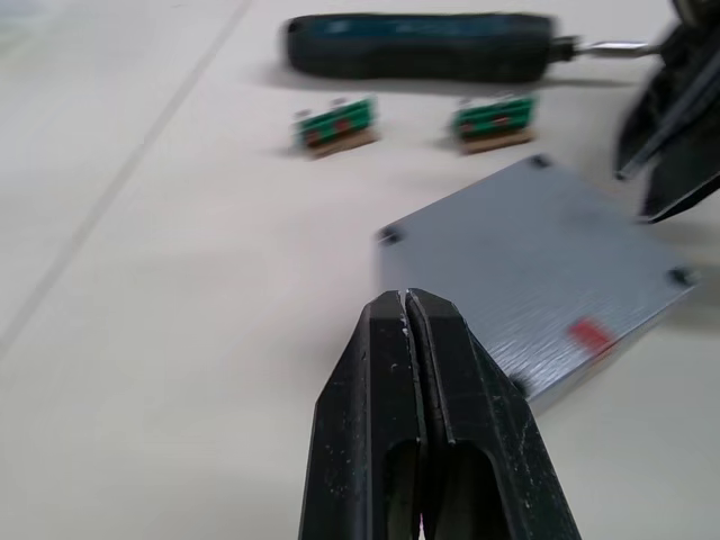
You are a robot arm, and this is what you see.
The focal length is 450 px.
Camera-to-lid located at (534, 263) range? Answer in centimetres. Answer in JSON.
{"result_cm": 14.5}

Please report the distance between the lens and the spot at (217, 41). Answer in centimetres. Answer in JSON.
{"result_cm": 34.5}

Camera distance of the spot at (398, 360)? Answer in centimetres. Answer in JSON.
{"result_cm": 6.8}

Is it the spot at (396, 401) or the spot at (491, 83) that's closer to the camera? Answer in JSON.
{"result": "spot at (396, 401)"}

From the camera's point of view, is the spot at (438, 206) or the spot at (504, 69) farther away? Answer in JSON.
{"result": "spot at (504, 69)"}

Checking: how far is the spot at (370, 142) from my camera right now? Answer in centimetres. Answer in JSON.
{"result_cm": 26.2}

